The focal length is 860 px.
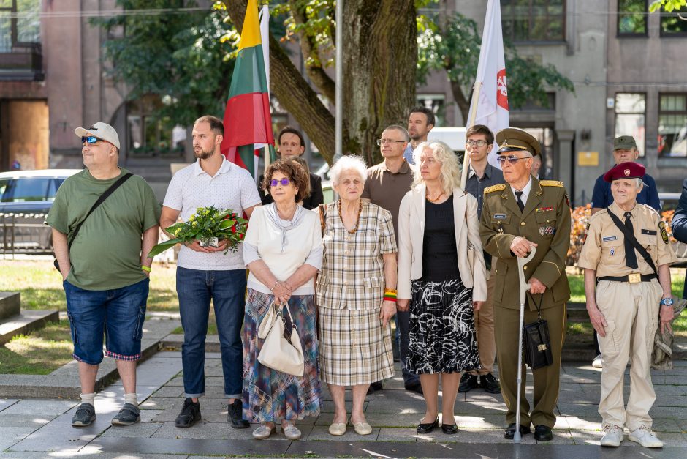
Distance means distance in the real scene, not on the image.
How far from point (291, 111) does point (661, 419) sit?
19.2 feet

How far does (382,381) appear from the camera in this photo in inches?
293

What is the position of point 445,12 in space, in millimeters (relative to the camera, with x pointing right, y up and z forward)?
(3146, 6698, 26469)

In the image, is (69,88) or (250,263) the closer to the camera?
(250,263)

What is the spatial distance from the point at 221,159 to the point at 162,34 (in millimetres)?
21351

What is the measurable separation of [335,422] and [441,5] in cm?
2386

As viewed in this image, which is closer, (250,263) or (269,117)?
(250,263)

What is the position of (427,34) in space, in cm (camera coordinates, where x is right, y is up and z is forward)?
(207, 480, 2119)

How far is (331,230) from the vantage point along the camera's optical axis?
19.9 feet

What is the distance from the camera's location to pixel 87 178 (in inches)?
247

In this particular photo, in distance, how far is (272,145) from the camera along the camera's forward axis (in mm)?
7777

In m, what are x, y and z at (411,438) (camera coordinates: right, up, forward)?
(0.47, -1.44, 5.94)

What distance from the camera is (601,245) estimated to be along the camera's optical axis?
5.82 m

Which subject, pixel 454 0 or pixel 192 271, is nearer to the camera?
pixel 192 271

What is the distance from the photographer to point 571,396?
697cm

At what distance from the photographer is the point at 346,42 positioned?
9570 mm

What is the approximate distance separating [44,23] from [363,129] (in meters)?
24.2

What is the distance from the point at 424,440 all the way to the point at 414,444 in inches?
5.1

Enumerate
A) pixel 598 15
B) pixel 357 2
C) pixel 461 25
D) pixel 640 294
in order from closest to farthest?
pixel 640 294
pixel 357 2
pixel 461 25
pixel 598 15

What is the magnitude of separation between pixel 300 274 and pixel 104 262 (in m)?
1.45

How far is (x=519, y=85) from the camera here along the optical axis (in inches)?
912

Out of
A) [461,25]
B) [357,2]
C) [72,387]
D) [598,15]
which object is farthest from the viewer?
[598,15]

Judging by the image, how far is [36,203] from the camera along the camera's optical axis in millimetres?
18484
